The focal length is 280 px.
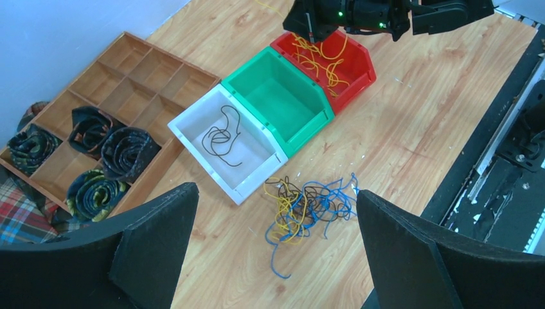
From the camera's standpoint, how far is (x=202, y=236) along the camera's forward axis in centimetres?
48.9

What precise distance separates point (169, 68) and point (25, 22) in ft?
0.780

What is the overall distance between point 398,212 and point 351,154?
1.417 ft

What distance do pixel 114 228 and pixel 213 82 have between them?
1.684ft

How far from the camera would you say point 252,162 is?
527 millimetres

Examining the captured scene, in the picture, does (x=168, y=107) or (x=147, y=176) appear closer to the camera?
(x=147, y=176)

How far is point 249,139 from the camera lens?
0.543 metres

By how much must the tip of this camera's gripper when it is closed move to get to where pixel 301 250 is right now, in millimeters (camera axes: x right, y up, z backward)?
(41, -140, -322)

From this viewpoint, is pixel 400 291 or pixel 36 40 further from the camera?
pixel 36 40

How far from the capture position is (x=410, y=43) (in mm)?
607

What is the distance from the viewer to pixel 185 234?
0.132 metres

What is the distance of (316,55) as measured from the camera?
0.585 meters

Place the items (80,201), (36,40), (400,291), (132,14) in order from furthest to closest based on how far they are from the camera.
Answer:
(132,14) → (36,40) → (80,201) → (400,291)

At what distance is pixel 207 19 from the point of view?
0.668 meters

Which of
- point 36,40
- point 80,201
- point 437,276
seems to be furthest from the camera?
point 36,40

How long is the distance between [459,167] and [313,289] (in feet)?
1.136

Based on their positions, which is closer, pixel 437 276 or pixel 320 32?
pixel 437 276

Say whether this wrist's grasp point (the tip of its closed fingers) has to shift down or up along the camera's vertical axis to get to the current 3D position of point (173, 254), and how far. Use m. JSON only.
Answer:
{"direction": "down", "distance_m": 0.023}

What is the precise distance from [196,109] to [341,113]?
0.279 meters

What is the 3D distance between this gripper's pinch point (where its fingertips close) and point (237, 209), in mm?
368

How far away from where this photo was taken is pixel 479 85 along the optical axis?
561 mm

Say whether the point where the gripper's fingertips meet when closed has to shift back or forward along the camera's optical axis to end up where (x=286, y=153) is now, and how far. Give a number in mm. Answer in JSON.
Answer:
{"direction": "forward", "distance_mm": 342}

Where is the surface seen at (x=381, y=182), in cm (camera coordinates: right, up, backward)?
(18.9, -4.6, -50.3)

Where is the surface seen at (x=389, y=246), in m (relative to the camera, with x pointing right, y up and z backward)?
(0.042, -0.034, -0.104)

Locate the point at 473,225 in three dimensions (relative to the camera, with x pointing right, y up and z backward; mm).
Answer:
(335, -116, -467)

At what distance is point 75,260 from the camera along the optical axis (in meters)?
0.061

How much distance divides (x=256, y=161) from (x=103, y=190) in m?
0.269
